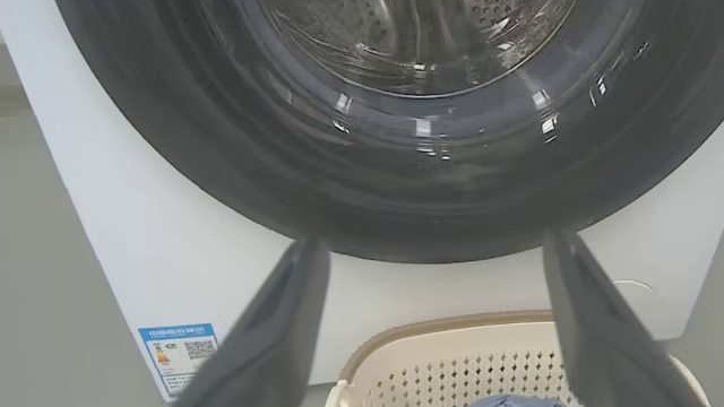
Query: How far does the point at column 203, row 211 sit from the point at column 434, row 70? (Unit: cm)
Result: approx 22.4 centimeters
Query: How far is it from the point at column 9, row 284 over to the point at column 470, row 312? (Unit: cm)
Result: 64.3 centimeters or so.
Query: Given 20 centimeters, is the point at column 239, row 164 nearer the camera than that? (yes/no)
Result: no
Query: At what distance from the camera does the point at column 470, row 312 appear? (Unit: cm)
Result: About 56.2 centimeters.
Query: Find the distance between the point at column 434, row 70 and the camera. (Unit: cm)
Result: Maybe 46.4 centimeters.
Query: Which of these two is further from the camera: the point at column 9, row 284, the point at column 311, row 161?
Result: The point at column 9, row 284 is further away.
Query: What's the camera depth reading for the point at column 203, row 211? (Unit: cm)
Result: Depth: 48.3 centimeters.
Query: Could you estimate how far the point at column 79, row 164 is from the camera? (Unit: cm)
Result: It's 45.6 centimeters away.
